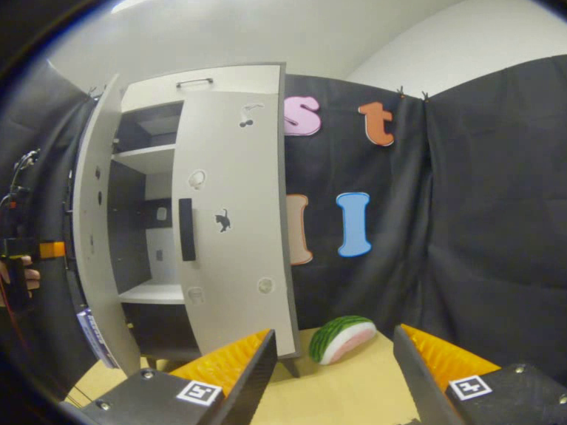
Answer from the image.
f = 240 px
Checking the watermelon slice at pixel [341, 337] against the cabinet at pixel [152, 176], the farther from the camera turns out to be the cabinet.
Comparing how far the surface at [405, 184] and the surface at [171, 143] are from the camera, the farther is the surface at [405, 184].
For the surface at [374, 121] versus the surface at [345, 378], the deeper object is the surface at [374, 121].
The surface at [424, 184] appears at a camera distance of 41.2 inches.
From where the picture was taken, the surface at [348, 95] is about 41.0 inches away.
